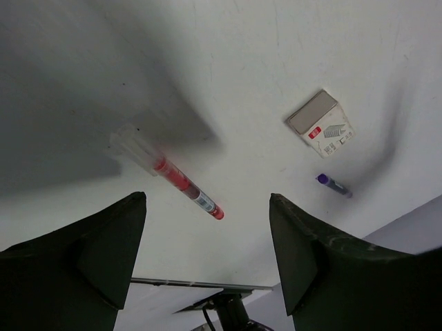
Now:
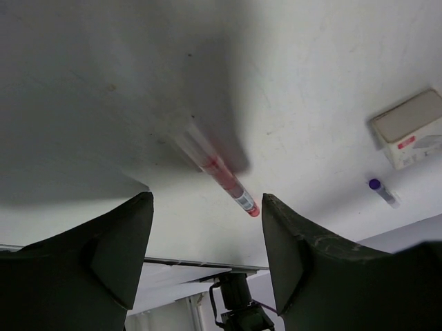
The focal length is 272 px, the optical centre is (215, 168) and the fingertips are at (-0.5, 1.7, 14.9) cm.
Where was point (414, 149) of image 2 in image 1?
[327, 139]
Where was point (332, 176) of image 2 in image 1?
[280, 174]
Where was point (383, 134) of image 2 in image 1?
[296, 129]
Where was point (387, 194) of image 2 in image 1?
[339, 187]
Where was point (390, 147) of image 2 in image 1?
[304, 138]
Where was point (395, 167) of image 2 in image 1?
[322, 156]
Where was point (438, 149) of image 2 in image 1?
[349, 137]
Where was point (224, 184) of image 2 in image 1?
[179, 185]
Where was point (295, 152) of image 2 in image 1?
[235, 154]
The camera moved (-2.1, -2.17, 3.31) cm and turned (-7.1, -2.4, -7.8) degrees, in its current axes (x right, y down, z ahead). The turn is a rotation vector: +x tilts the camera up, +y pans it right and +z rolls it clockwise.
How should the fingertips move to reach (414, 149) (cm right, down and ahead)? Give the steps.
Match in image 1: (327, 139)
Lens distortion: small
Corrected for the turn = (327, 139) rotated by (7.1, 2.4, 7.8) degrees = (348, 121)
Disparity in x = 348 - 414 = -66 px
Pixels from centre = 348 - 215 = 133 px
Depth = (focal length * move right - pixels from centre * move ahead) / disparity = (272 * (-2.1) - 133 * 3.31) / (-66) = (-571.2 - 440.23) / (-66) = -1011.43 / (-66) = 15.3 cm
Right of the camera ≈ 11.4 cm
Down from the camera ≈ -1.0 cm
From the fingertips = (right, down, depth) - fingertips = (11.4, -1.0, 15.3) - (-0.5, 1.7, 14.9) = (11.9, -2.7, 0.4) cm
Between the fingers? no
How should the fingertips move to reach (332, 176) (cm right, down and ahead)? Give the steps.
Match in image 1: (280, 174)
Lens distortion: small
Corrected for the turn = (280, 174) rotated by (7.1, 2.4, 7.8) degrees = (293, 150)
Disparity in x = 293 - 332 = -39 px
Pixels from centre = 293 - 215 = 78 px
Depth = (focal length * move right - pixels from centre * move ahead) / disparity = (272 * (-2.1) - 78 * 3.31) / (-39) = (-571.2 - 258.18) / (-39) = -829.38 / (-39) = 21.3 cm
Right of the camera = (x - centre x) * depth / focal length = (332 - 215) * 21.3 / 272 = 9.2 cm
Down from the camera = (y - centre y) * depth / focal length = (176 - 168) * 21.3 / 272 = 0.6 cm
From the fingertips = (right, down, depth) - fingertips = (9.2, 0.6, 21.3) - (-0.5, 1.7, 14.9) = (9.7, -1.1, 6.4) cm
Between the fingers? no
